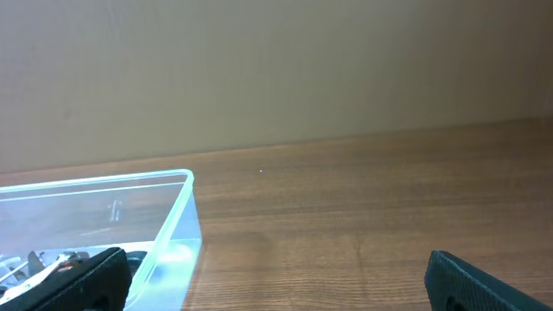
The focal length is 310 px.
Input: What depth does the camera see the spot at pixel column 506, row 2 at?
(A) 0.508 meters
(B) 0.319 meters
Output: A
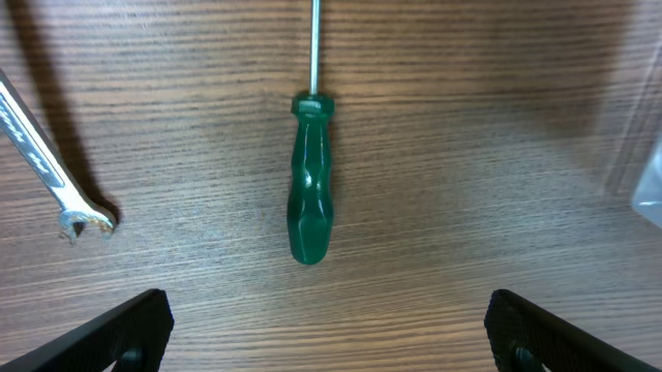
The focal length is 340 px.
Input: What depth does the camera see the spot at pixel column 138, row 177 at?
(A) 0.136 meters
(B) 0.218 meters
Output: A
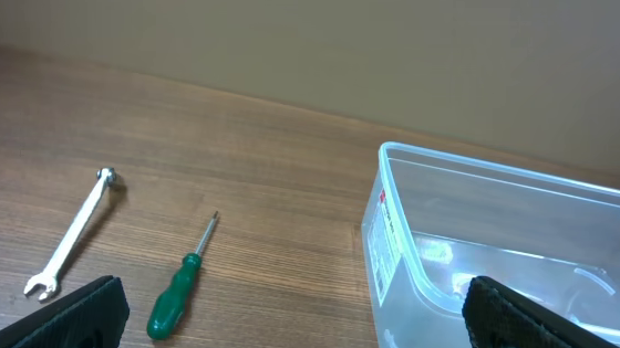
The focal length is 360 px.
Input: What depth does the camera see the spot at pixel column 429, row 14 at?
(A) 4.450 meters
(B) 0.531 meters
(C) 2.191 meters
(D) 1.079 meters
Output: B
